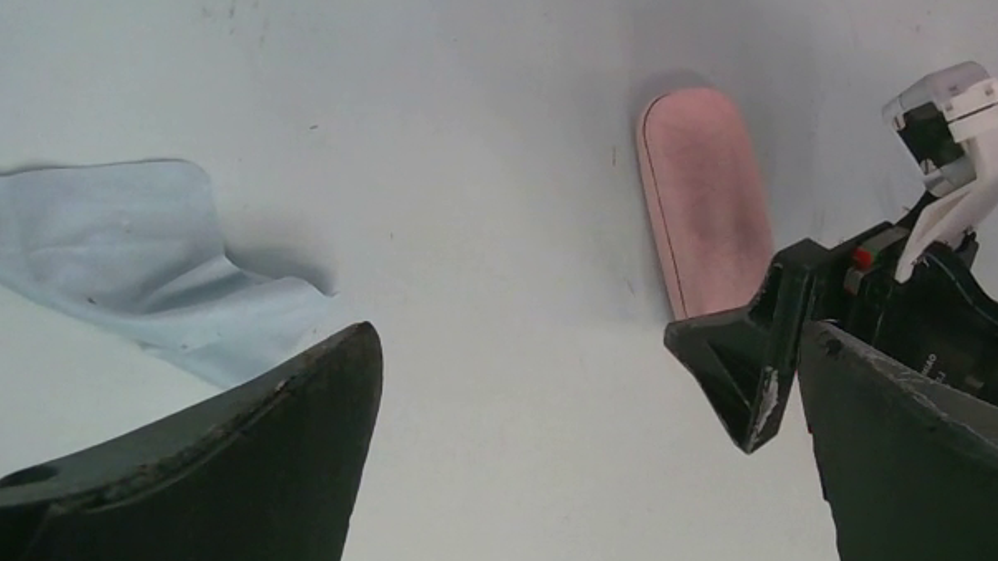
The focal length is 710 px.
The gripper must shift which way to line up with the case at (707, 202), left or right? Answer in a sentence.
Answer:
Measured against the claw, the case at (707, 202) lies right.
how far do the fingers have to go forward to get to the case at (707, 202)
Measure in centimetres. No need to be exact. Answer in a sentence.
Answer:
The forward distance from the fingertips along the tool axis to the case at (707, 202) is 20 centimetres.
